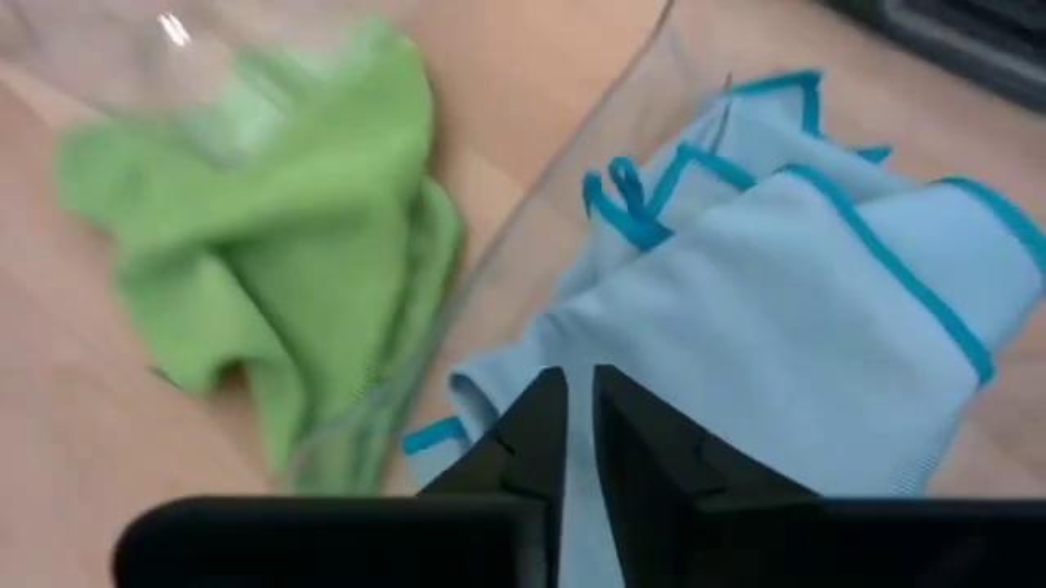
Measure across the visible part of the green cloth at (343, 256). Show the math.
Physical size ~ 16.0 cm
Endpoints: (147, 345), (451, 208)
Size in pixels = sqrt((451 - 147)**2 + (345 - 208)**2) = 333 px
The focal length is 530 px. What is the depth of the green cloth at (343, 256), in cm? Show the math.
Depth = focal length * physical size / size in pixels = 530 * 16.0 / 333 = 25.5 cm
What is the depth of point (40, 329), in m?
0.294
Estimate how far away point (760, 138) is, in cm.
19.1
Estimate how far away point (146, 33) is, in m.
0.329
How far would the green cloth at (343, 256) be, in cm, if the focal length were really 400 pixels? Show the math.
Depth = focal length * physical size / size in pixels = 400 * 16.0 / 333 = 19.2 cm
